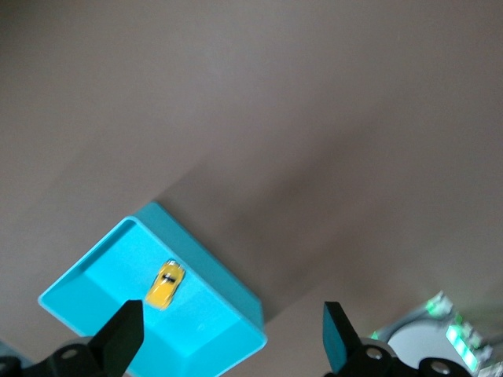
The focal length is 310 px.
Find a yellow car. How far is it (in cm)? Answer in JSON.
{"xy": [170, 275], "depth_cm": 57.4}
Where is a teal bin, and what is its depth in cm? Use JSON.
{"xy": [210, 329], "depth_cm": 64.8}
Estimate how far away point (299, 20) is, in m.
0.454
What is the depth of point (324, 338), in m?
0.145
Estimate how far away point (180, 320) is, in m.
0.642
